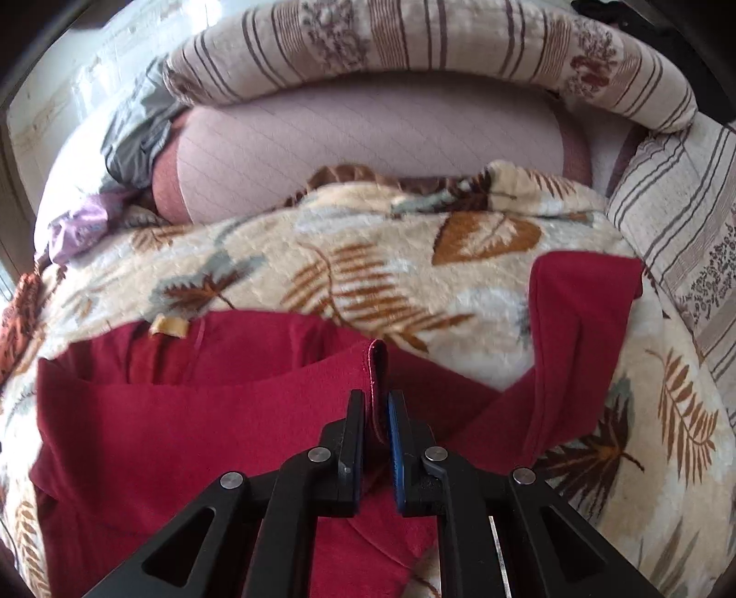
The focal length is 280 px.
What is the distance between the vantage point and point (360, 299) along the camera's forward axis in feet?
0.797

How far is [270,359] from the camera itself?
19.8 centimetres

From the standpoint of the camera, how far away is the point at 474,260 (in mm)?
273

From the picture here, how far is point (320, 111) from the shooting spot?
0.304m

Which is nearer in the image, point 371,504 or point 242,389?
point 371,504

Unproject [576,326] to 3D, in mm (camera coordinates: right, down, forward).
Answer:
(167, -1, 185)

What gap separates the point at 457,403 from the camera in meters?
0.170

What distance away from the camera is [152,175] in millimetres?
340

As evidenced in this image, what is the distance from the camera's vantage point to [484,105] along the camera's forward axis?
29.5cm

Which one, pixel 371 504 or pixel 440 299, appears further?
pixel 440 299

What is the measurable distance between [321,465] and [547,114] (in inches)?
21.46

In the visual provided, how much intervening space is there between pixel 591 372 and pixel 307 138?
0.421m

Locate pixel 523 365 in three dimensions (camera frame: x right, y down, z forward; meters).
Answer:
(0.116, 0.028, 0.192)

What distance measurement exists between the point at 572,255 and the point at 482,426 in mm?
182

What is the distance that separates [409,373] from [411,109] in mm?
353

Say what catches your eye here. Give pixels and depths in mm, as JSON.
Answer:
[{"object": "small tan label", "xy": [169, 326], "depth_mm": 218}]

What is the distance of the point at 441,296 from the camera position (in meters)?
0.242

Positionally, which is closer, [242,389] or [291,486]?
[291,486]
